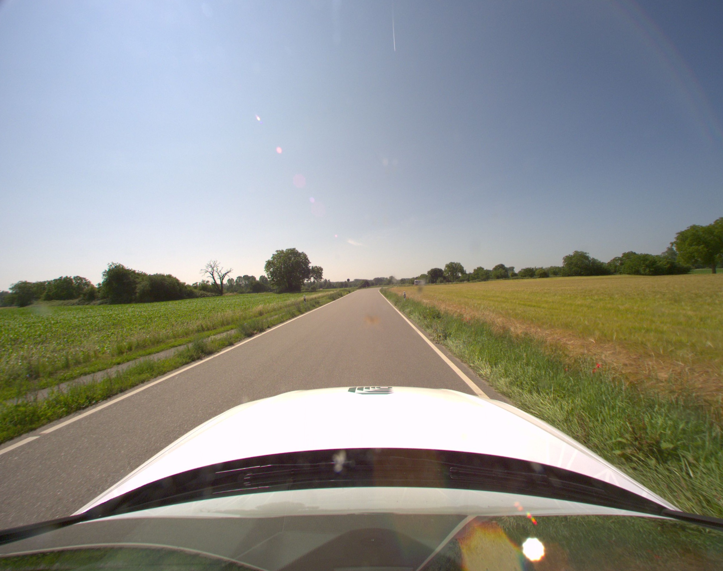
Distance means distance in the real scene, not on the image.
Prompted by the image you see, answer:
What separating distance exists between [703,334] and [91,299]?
11496cm

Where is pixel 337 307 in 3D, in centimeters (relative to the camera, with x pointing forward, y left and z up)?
(1969, 211, -169)

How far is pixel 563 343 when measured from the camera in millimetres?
5619

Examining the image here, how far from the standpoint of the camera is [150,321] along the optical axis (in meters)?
22.3

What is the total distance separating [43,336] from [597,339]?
26.7 m

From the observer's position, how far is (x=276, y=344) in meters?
7.65

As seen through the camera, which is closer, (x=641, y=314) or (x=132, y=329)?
(x=641, y=314)

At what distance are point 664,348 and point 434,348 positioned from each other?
4.25 m

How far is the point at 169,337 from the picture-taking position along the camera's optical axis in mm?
12241

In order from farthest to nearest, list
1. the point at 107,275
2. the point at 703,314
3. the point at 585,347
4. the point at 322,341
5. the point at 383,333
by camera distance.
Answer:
the point at 107,275, the point at 703,314, the point at 383,333, the point at 322,341, the point at 585,347

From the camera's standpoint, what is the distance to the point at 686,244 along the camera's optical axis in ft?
251

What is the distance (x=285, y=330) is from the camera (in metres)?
10.1

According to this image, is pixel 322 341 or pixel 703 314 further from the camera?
pixel 703 314

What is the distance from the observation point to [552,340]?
5.86 m

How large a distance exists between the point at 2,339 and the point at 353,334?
76.3 ft

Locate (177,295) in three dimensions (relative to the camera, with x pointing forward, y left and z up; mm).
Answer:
(70131, 49018, -2964)

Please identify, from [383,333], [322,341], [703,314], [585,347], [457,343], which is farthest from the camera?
[703,314]

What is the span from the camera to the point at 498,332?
753 cm

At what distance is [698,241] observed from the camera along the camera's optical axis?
73.4 meters

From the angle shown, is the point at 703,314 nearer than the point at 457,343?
No

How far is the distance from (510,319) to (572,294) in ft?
47.5

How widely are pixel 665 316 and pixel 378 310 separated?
12.2 metres

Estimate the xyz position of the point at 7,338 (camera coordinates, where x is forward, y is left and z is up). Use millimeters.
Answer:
(15194, 20140, -3023)
